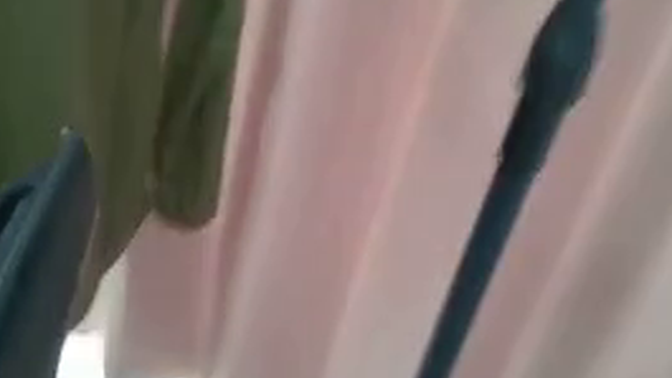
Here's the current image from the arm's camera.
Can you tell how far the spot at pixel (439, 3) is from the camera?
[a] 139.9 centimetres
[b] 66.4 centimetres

b

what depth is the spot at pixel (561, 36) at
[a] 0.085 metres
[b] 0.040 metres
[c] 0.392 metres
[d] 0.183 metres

c

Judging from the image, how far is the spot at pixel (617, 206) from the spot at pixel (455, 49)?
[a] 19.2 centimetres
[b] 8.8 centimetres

a

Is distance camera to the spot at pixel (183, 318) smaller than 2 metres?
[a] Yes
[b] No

a

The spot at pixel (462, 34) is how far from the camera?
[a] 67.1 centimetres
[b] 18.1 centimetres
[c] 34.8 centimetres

a

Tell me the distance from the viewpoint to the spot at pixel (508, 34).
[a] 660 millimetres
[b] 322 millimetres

a

